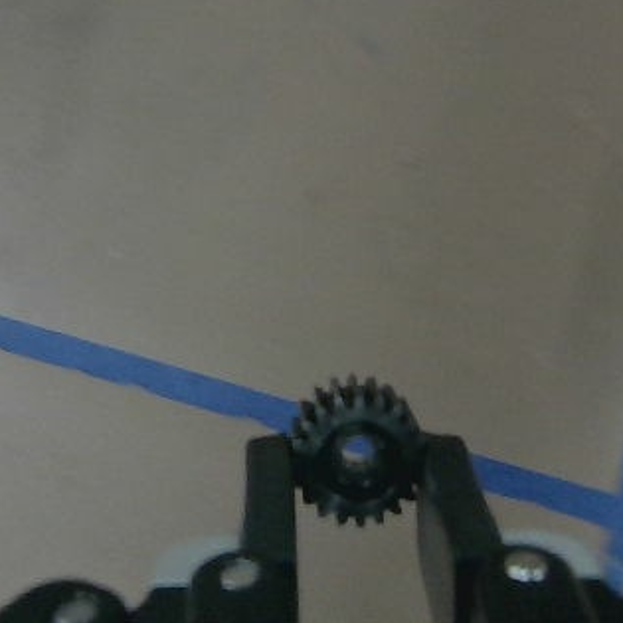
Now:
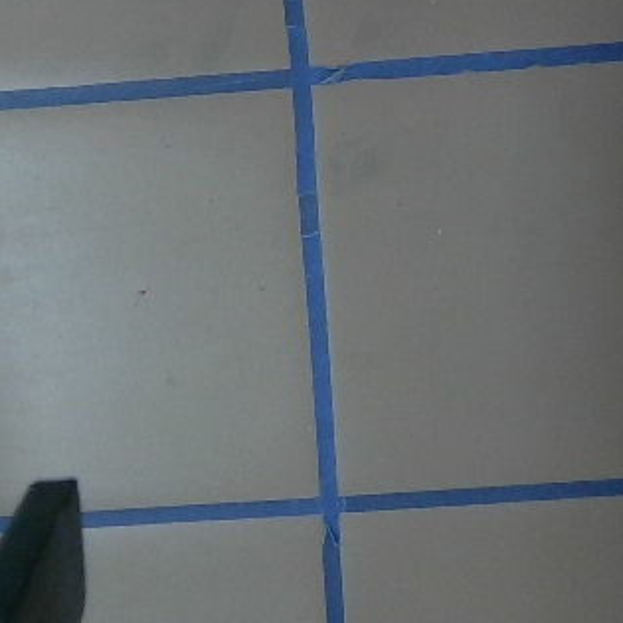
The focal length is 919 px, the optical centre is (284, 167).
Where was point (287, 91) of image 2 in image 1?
out of view
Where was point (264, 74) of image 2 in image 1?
out of view
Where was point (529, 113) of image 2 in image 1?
[211, 491]
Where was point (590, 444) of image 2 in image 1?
out of view
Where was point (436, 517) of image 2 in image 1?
out of view
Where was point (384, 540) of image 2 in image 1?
out of view
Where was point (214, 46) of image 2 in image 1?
out of view
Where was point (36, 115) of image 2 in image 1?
out of view
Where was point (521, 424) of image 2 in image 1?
out of view
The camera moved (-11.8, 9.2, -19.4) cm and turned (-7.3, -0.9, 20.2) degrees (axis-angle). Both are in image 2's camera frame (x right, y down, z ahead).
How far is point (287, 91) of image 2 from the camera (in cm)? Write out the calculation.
Match in image 1: out of view, so can't triangulate
Depth by eye ≈ 48.6 cm
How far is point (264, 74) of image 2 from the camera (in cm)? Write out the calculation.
Match in image 1: out of view, so can't triangulate
Depth by eye ≈ 48.5 cm
